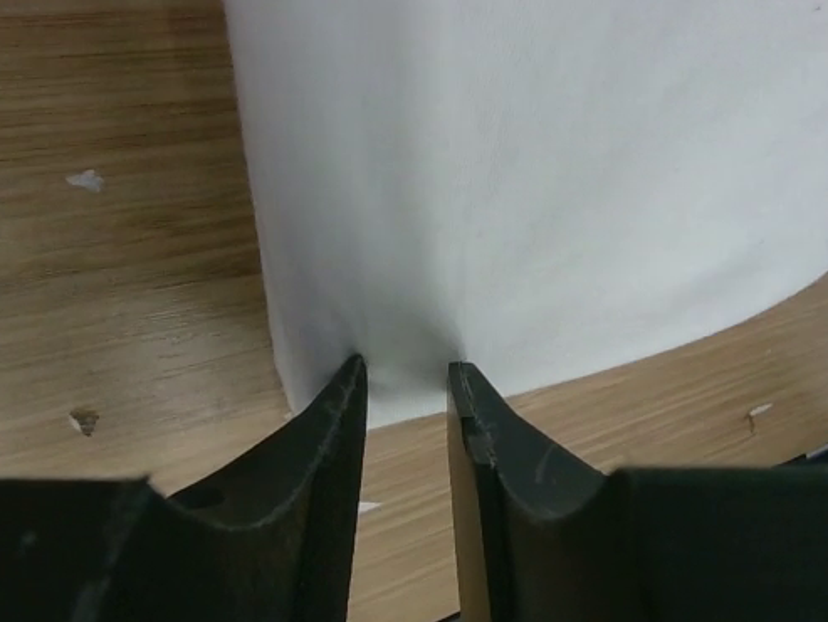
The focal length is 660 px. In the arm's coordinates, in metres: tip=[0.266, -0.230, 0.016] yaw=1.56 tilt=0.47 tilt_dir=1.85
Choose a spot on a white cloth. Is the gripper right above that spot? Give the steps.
White cloth: at (568, 123)
Going straight down, the gripper lands at: (408, 366)
Error right in the image ≈ 0.029 m
Error up in the image ≈ 0.057 m
Image right, in the arm's axes = (cos(yaw), sin(yaw)) = (cos(1.56), sin(1.56)) = (0.011, 1.000)
Image up, in the arm's axes = (-sin(yaw), cos(yaw)) = (-1.000, 0.011)
Move = error right × image right + error up × image up = 0.029 × (0.011, 1.000) + 0.057 × (-1.000, 0.011) = (-0.057, 0.030) m
Target = tip + move = (0.266, -0.230) + (-0.057, 0.030) = (0.209, -0.200) m
Distance to move = √((-0.057)² + 0.030²) = 0.064 m
Lined up (within 0.02 m)? 0.064 ≥ 0.02, so no
